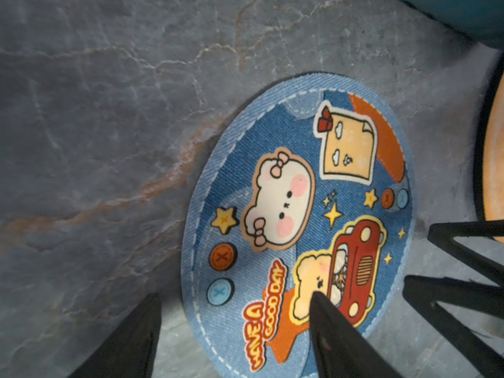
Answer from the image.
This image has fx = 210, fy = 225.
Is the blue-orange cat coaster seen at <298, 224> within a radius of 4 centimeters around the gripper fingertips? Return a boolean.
false

